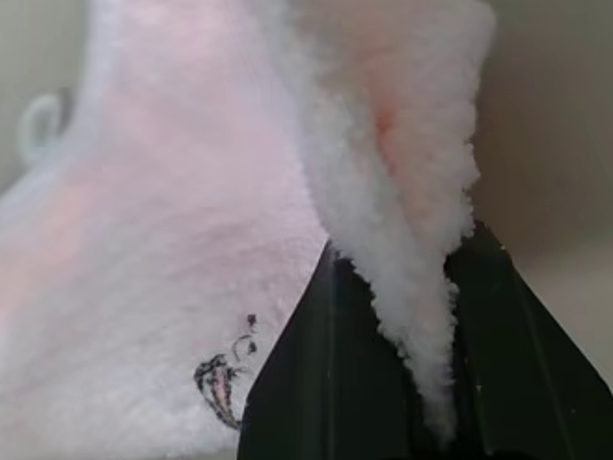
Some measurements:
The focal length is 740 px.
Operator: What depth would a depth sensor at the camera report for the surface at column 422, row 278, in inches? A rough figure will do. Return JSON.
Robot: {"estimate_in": 3}
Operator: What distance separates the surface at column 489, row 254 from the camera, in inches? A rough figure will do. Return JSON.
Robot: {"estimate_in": 3}
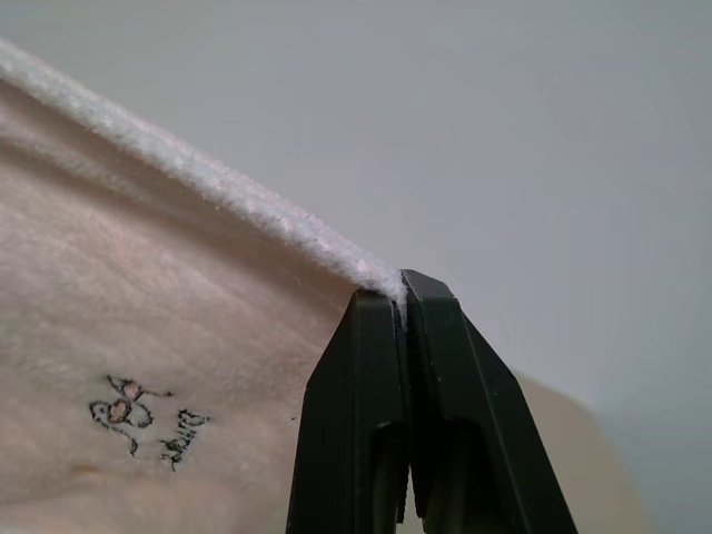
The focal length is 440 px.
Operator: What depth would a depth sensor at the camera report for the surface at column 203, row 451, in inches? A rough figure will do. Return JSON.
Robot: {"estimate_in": 5}
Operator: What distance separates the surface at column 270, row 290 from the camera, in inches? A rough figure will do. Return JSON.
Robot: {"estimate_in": 4}
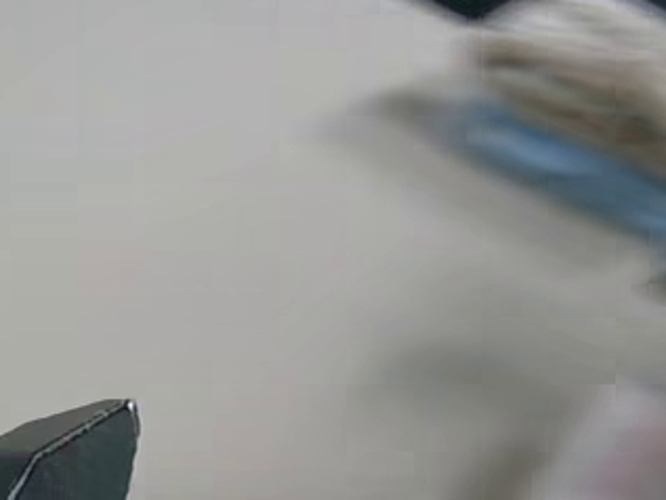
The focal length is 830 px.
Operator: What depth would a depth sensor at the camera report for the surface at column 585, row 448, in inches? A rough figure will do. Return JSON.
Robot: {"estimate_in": 10}
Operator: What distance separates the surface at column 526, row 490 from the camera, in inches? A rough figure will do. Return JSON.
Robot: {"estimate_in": 10}
